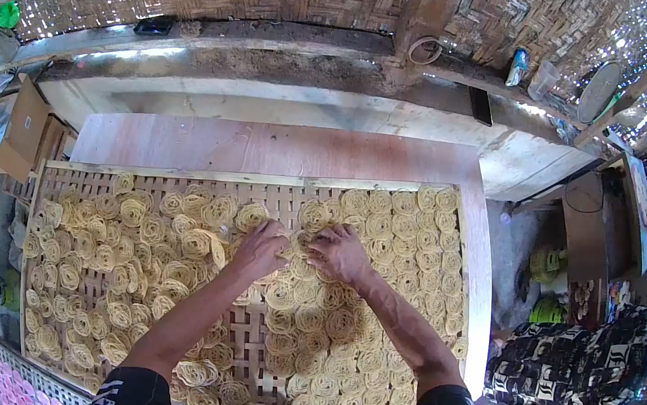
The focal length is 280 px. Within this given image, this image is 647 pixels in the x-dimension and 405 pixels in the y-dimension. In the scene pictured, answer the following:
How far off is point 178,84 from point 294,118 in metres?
0.358

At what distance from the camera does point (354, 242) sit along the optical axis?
0.551m

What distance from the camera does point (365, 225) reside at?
642 millimetres

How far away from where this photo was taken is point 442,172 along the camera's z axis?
2.363 feet

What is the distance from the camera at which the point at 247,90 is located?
0.690 m

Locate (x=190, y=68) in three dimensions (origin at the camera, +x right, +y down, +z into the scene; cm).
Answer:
(-34.3, -35.3, 62.6)

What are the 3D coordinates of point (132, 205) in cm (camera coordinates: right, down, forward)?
(-42.8, 1.7, 53.6)

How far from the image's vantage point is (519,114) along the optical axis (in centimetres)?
81.6

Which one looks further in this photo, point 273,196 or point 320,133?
point 320,133

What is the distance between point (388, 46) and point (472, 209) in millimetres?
490

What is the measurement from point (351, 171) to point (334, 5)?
1.357 feet

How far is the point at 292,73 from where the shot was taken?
2.231ft

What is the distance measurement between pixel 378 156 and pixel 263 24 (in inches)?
17.43

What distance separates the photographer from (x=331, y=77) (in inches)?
27.49

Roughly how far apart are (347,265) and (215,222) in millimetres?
289

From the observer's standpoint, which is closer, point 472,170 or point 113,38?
point 113,38

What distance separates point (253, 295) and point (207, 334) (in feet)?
0.430

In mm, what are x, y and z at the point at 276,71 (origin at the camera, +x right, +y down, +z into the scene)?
(-116, -340, 673)

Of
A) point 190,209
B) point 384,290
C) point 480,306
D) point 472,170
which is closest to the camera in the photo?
point 384,290

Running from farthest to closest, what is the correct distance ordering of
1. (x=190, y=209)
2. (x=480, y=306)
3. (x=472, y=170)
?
(x=472, y=170)
(x=480, y=306)
(x=190, y=209)

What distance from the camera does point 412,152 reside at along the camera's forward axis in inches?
28.81

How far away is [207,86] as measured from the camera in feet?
2.177

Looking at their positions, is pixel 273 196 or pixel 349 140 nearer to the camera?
pixel 273 196
